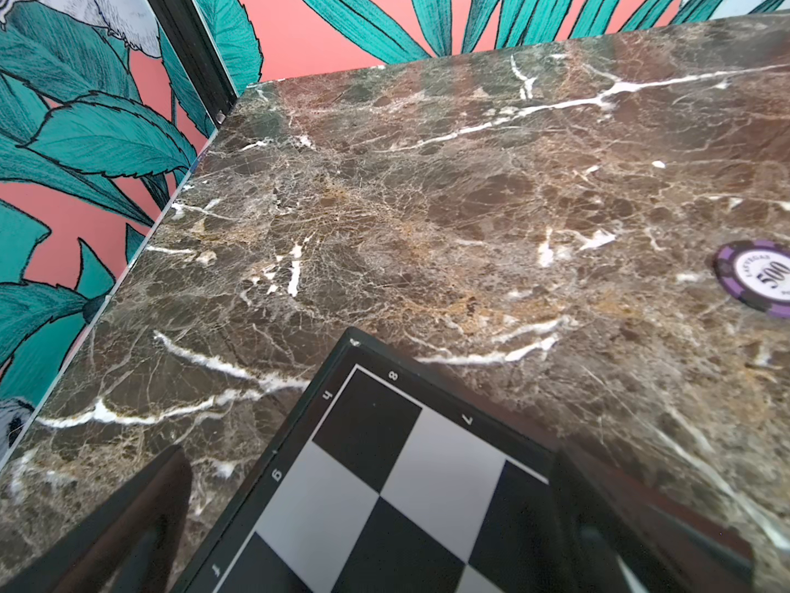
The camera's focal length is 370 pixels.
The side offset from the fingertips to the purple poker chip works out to 18.6 cm to the right.
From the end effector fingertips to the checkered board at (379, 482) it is 4.2 cm.
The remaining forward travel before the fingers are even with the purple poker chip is 8.3 cm.
